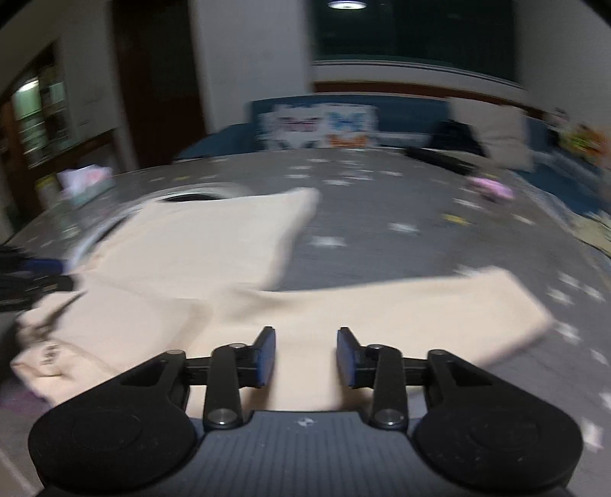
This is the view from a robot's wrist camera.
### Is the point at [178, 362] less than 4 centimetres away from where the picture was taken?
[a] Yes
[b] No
[b]

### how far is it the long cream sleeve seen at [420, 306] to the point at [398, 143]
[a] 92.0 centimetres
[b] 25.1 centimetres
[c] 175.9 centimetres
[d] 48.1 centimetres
[c]

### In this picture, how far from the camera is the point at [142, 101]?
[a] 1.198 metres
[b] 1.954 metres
[b]

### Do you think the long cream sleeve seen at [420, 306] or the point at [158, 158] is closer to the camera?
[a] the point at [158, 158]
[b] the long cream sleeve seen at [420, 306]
[b]

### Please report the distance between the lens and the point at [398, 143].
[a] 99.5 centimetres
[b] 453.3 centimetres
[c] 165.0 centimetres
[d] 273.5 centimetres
[c]

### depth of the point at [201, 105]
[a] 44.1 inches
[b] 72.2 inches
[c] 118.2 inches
[b]

